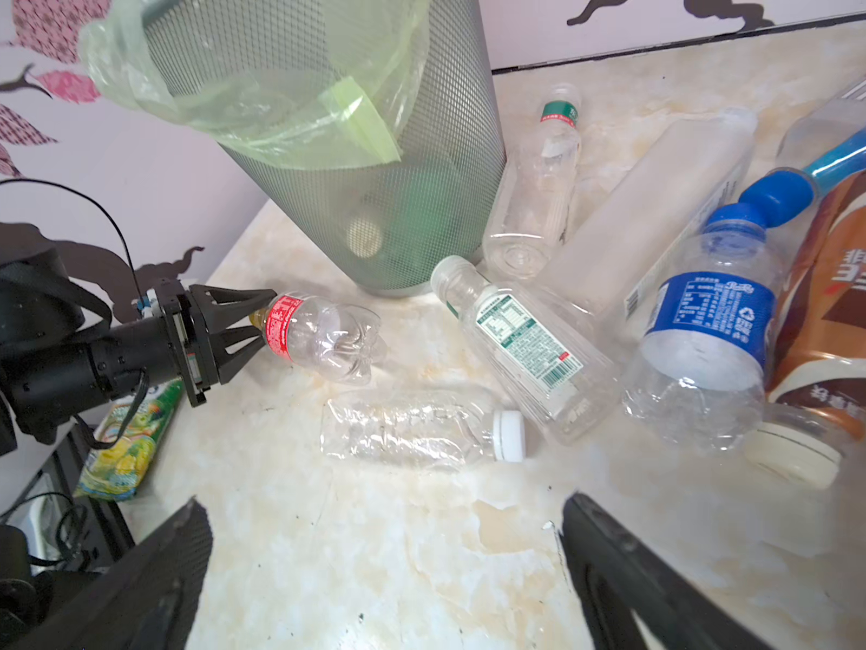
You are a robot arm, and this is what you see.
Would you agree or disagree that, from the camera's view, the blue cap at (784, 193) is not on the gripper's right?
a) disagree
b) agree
a) disagree
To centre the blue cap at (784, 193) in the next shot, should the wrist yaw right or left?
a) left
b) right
b) right
